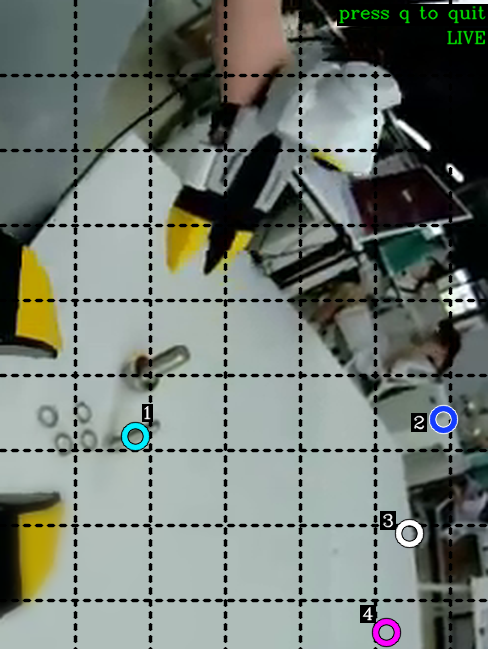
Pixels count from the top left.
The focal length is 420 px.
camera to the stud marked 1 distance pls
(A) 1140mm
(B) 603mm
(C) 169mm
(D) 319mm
D
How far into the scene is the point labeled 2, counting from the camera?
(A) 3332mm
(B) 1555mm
A
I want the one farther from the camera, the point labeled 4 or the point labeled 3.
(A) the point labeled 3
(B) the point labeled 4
A
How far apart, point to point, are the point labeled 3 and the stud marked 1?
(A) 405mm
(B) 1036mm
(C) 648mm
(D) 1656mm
B
